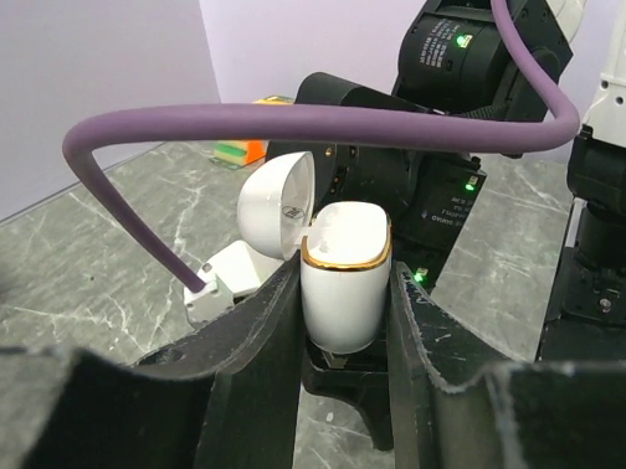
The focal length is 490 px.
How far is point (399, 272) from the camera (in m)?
0.129
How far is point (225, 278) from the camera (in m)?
0.258
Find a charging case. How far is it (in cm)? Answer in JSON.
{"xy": [344, 246], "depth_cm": 12.0}
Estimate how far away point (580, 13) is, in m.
0.259
